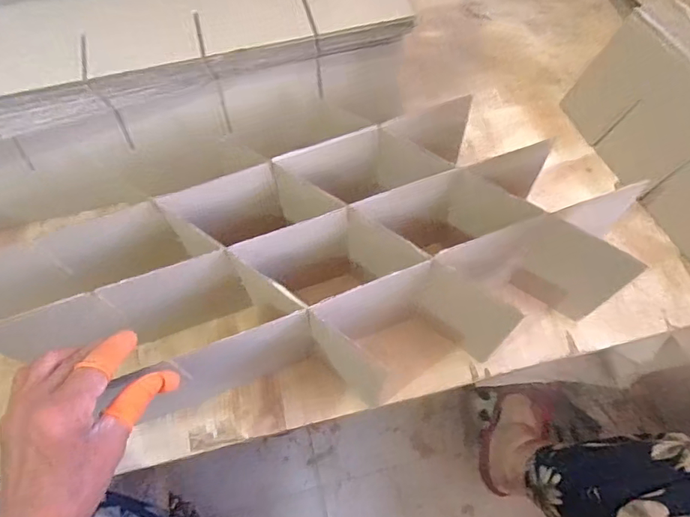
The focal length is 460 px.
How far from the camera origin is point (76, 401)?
0.272m

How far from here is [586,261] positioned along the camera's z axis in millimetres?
430

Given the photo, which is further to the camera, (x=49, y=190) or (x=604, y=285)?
(x=49, y=190)

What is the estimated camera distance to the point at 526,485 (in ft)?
1.798

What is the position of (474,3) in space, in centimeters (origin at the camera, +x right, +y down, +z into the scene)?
(20.3, -40.1, 72.9)

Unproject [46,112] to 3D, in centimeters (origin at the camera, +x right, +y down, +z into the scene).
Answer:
(-30.3, -14.8, 46.3)

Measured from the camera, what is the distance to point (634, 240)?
53.7 cm

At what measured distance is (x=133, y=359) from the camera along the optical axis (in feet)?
1.583

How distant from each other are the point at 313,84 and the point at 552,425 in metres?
0.644

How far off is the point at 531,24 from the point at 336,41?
1.253ft

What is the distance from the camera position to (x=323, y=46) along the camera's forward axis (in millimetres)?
482

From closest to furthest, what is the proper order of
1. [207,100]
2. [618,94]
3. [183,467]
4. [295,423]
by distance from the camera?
1. [295,423]
2. [207,100]
3. [618,94]
4. [183,467]

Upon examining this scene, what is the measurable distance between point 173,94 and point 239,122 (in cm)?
8.1

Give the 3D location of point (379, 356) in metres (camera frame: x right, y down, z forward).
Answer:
(0.035, 0.100, 0.473)

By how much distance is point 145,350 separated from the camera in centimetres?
49.3

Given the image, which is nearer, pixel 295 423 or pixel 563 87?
pixel 295 423

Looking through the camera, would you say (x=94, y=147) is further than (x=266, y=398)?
Yes

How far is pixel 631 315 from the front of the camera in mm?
510

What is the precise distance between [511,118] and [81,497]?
24.29 inches

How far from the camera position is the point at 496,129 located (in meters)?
0.624

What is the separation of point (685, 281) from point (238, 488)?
68.3 centimetres

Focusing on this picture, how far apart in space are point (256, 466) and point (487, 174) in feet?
1.900

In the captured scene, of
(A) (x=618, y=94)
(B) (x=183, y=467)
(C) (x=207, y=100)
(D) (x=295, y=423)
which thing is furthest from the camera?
(B) (x=183, y=467)
